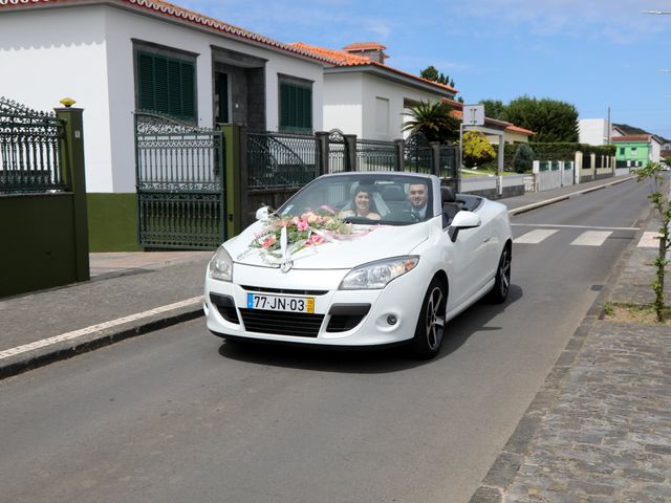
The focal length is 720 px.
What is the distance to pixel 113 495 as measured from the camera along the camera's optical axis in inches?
140

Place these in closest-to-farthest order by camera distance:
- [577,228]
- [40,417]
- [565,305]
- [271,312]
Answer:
[40,417] < [271,312] < [565,305] < [577,228]

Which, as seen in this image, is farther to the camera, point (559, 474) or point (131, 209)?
point (131, 209)

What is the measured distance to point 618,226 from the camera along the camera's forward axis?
63.6 feet

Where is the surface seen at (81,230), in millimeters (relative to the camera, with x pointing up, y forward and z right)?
(286, 9625, -3388)

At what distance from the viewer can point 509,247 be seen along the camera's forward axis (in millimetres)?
8797

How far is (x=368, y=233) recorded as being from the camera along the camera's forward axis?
20.1 ft

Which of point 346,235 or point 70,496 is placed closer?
point 70,496

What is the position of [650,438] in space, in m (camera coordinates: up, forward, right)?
(-1.05, 4.07, 1.78)

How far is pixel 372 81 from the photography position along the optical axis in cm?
2631

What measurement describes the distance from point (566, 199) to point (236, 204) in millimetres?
23874

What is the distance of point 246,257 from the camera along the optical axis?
5926 millimetres

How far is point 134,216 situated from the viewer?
14.3 meters

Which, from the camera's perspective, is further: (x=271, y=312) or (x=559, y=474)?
(x=271, y=312)

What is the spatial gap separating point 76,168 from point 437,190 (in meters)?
5.03

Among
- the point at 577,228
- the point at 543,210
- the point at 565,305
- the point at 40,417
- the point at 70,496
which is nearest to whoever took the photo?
the point at 70,496

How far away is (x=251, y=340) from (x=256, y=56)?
14.6 m

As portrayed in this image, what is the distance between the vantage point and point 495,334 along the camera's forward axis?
704 cm

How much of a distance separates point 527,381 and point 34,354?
157 inches

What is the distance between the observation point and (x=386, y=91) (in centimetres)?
2756

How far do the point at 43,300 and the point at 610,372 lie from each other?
20.4ft

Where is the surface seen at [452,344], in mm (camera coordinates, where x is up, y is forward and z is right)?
(-848, 6602, 1069)

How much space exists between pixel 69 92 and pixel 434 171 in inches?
497
